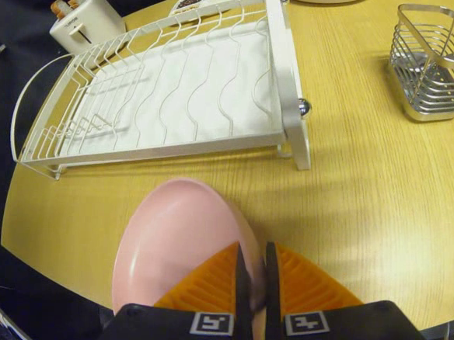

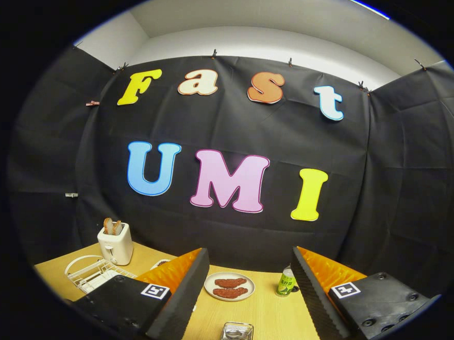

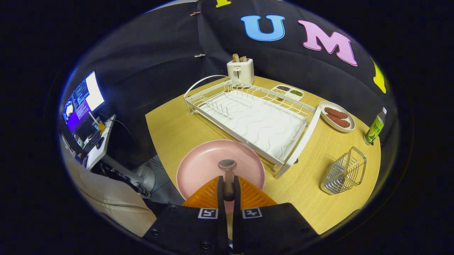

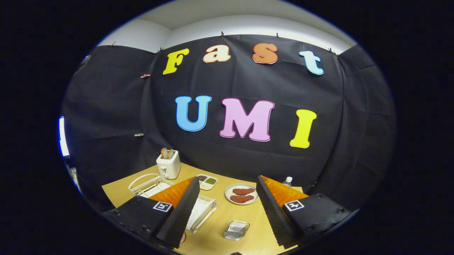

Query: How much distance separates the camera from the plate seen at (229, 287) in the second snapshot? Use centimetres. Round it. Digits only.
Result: 49
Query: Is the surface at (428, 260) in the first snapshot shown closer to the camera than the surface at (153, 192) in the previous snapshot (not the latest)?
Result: Yes
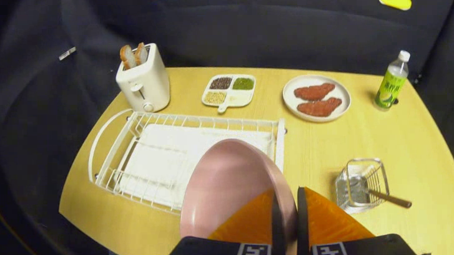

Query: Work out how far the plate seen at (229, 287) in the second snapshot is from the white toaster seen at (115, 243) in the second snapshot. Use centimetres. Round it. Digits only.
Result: 49
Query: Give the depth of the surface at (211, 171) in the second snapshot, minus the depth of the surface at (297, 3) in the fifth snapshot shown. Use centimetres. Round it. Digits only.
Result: 27
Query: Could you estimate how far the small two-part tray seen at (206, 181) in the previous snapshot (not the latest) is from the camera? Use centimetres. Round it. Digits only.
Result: 67
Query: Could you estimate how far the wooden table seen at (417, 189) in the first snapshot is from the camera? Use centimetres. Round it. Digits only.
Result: 18
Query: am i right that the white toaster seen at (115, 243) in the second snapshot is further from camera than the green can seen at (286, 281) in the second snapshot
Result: Yes
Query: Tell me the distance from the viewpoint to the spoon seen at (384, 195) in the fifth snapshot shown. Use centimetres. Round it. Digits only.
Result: 26
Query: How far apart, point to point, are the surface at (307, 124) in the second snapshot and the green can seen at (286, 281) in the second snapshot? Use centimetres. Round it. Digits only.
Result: 84
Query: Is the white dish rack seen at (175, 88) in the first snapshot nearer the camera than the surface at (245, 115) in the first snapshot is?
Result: No
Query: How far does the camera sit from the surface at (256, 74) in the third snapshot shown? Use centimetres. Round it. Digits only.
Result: 76
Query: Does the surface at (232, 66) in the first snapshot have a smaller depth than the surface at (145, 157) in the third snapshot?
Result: Yes
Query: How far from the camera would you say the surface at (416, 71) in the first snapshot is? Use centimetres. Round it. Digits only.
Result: 18
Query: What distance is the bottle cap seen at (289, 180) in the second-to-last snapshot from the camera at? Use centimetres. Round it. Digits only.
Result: 46
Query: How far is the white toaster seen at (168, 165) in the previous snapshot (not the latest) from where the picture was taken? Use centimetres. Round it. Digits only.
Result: 61
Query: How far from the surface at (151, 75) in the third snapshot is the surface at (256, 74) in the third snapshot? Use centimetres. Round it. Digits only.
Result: 84
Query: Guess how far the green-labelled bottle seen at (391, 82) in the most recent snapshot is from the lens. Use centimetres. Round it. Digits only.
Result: 39
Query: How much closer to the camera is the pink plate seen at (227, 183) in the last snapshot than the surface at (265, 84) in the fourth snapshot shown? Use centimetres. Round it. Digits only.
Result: 48
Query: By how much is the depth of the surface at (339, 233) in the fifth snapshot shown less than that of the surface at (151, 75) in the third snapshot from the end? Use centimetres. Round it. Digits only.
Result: 58
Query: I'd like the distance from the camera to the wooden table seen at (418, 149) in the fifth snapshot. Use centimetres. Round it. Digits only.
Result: 36
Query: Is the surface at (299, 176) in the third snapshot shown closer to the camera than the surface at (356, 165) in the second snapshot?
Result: Yes
